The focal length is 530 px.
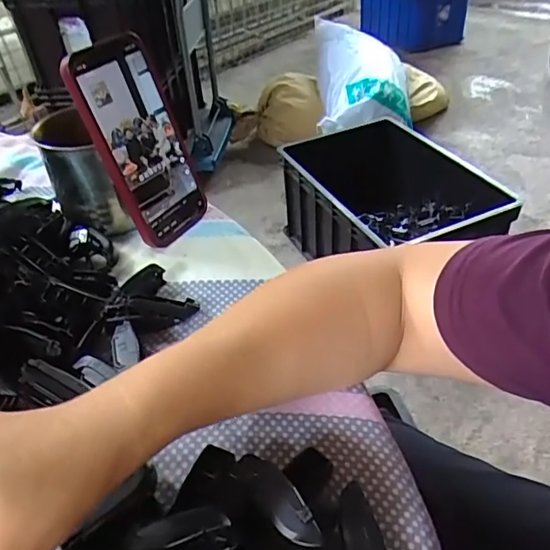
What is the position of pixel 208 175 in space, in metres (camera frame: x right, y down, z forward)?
(-0.260, -0.386, 2.046)

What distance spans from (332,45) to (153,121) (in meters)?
2.047

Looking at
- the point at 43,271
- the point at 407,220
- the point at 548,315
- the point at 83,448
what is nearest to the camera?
the point at 83,448

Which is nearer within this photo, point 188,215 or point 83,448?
point 83,448

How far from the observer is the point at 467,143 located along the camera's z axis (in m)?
2.419

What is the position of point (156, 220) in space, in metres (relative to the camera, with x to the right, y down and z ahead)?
(-0.100, -0.046, 0.445)

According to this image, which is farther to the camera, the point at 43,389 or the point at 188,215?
the point at 188,215

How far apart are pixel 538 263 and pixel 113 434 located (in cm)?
21.0

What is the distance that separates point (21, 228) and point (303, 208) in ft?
4.219

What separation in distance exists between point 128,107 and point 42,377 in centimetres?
22.4

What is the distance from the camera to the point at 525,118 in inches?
101.22

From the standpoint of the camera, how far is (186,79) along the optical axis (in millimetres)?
2027

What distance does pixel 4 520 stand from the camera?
0.596ft

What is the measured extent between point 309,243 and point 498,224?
1.937ft

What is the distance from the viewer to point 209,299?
0.403m

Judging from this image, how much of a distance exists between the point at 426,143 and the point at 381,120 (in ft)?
0.592

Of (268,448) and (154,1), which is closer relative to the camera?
(268,448)

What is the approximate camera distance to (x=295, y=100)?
7.483ft

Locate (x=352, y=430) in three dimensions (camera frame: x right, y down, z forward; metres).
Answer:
(0.045, 0.091, 0.308)

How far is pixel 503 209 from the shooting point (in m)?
1.311

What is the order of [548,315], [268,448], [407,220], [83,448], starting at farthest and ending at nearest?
[407,220], [268,448], [548,315], [83,448]

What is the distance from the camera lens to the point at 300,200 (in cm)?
164.4

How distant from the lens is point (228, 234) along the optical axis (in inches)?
18.45
